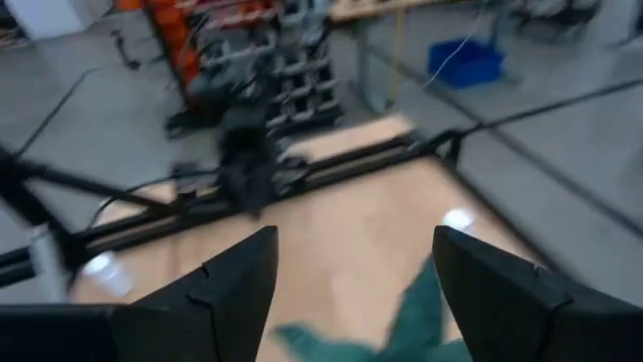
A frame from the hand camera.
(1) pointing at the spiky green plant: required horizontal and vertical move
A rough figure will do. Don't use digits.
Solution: One hundred eight millimetres right, two hundred eighty-six millimetres down
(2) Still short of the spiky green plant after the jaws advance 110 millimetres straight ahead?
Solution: Yes
